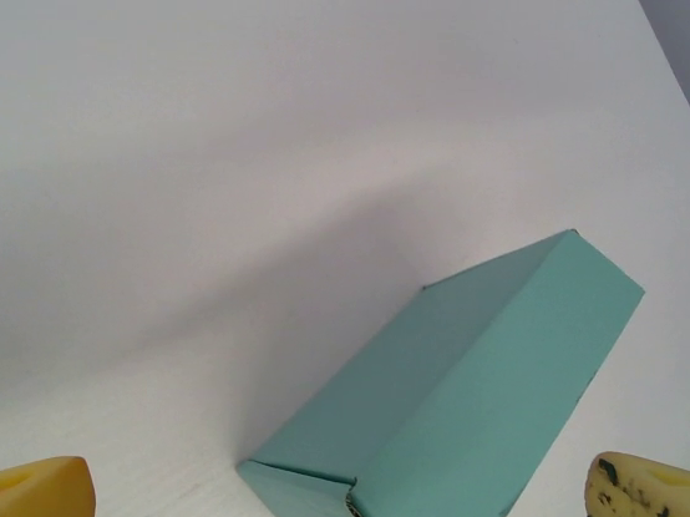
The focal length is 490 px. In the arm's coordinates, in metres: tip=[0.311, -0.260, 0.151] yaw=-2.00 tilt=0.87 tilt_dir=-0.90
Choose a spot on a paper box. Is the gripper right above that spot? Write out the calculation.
Paper box: pixel (461, 410)
Where the gripper would land: (192, 459)
Offset right in the picture ≈ 0.058 m
Offset up in the picture ≈ 0.017 m
Picture right, in the arm's axes = (cos(yaw), sin(yaw)) = (cos(-2.00), sin(-2.00)) = (-0.416, -0.909)
Picture up, in the arm's axes = (-sin(yaw), cos(yaw)) = (0.909, -0.416)
Move = offset right * picture right + offset up * picture up = 0.058 * (-0.416, -0.909) + 0.017 * (0.909, -0.416) = (-0.009, -0.060) m
New position = tip + move = (0.311, -0.260) + (-0.009, -0.060) = (0.302, -0.320) m
Distance to move = sqrt((-0.009)^2 + (-0.060)^2) = 0.061 m
Lined up (within 0.02 m)? 0.061 >= 0.02, so no
